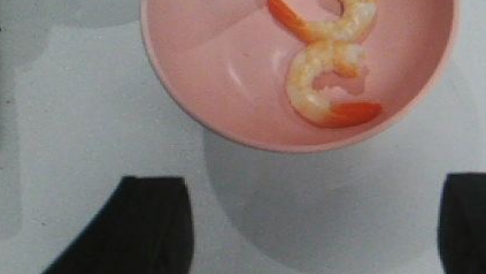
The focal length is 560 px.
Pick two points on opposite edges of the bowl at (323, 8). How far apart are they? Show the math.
Actual size: about 13.2 cm
Opposite edges: (141, 8), (456, 8)
Size in pixels = 456 - 141 = 315 px
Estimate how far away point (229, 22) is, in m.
0.287
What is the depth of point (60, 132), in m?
0.285
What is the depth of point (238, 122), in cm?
24.5
